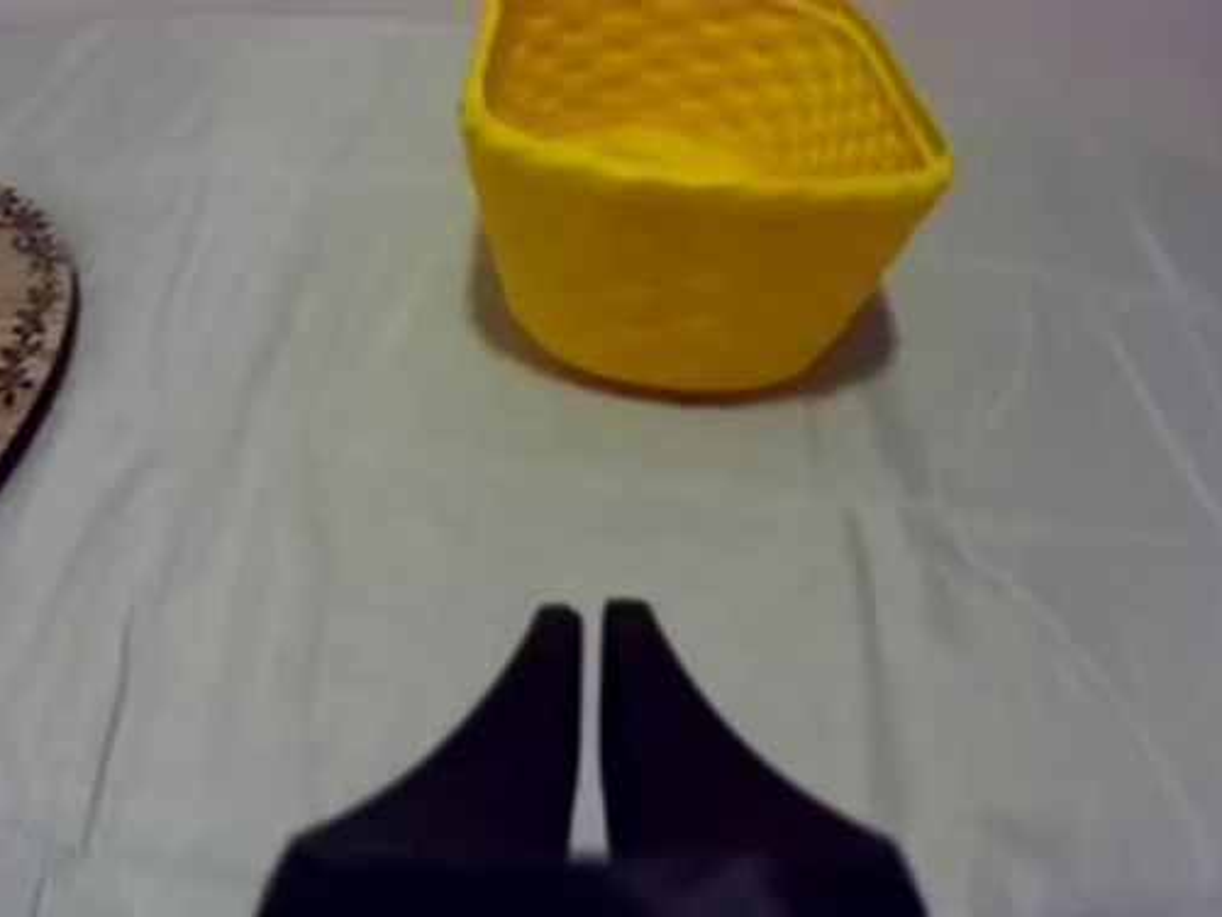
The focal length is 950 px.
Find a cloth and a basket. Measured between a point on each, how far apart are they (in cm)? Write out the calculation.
Cloth: at (1020, 559), depth ≈ 34.0 cm
Basket: at (696, 289), depth ≈ 32.2 cm
Gap across the image ≈ 16.0 cm
Depth gap = 34.0 − 32.2 = 1.8 cm
Distance = √(gap across the image² + depth gap²) = √(16.0² + 1.8²) = 16.1 cm
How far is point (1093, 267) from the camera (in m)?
0.48
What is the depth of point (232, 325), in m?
0.37
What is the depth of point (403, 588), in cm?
29.8
